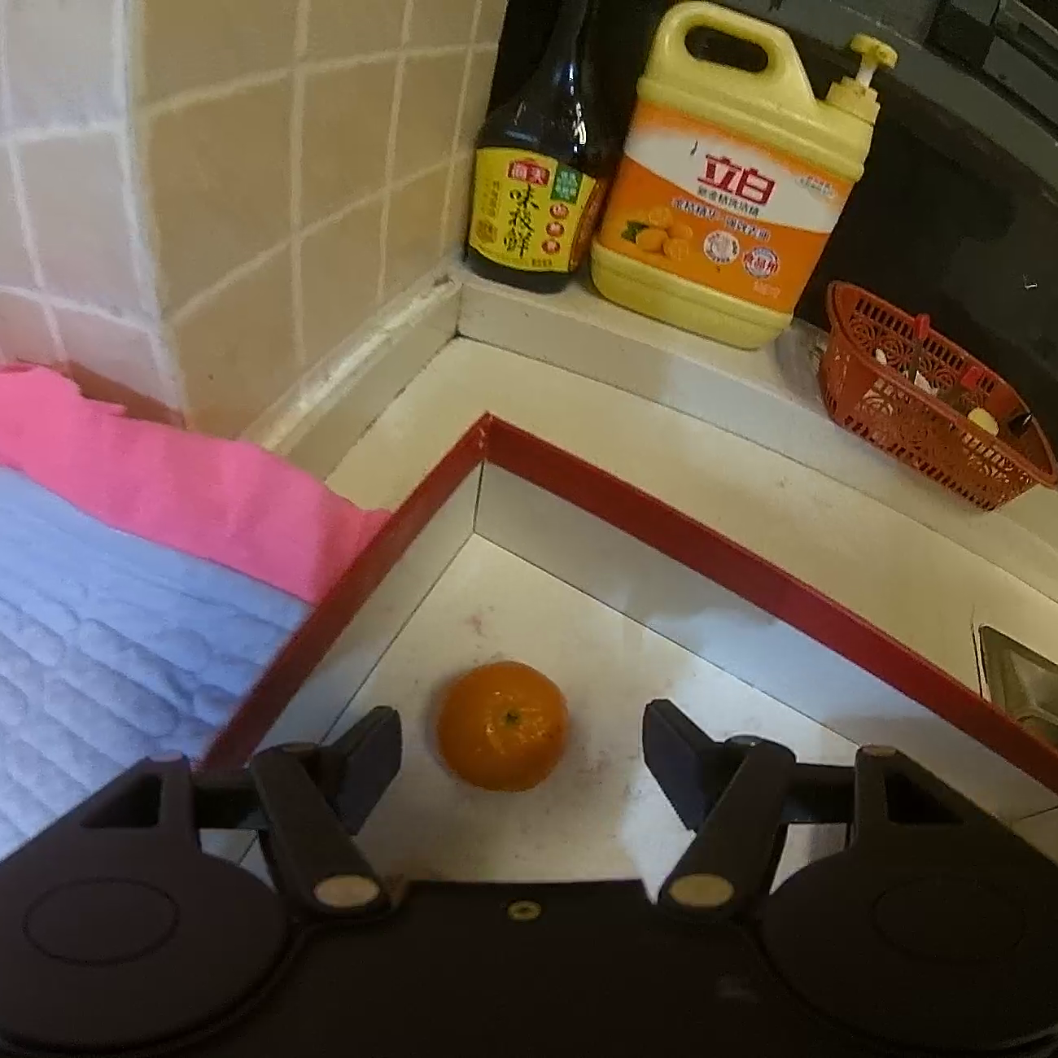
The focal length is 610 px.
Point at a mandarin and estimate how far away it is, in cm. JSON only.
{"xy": [503, 725], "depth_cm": 17.5}
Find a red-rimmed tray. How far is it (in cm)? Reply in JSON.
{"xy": [766, 570], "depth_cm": 17.9}
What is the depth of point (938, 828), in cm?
6.2
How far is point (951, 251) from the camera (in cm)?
31.1
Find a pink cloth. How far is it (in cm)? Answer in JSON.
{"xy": [139, 489], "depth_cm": 18.1}
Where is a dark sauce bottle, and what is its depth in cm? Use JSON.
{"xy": [534, 163], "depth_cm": 30.1}
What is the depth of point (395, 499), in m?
0.311
